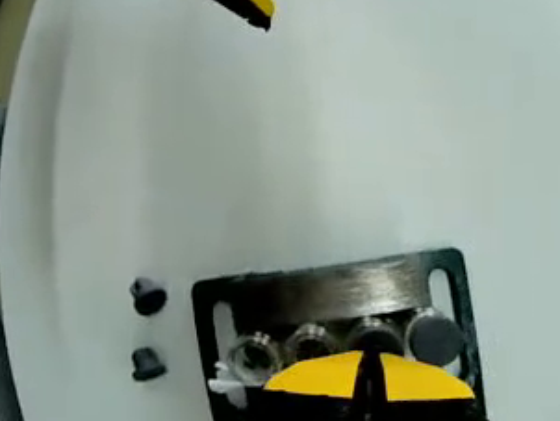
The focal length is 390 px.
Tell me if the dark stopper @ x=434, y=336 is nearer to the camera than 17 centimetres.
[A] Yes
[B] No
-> [A]
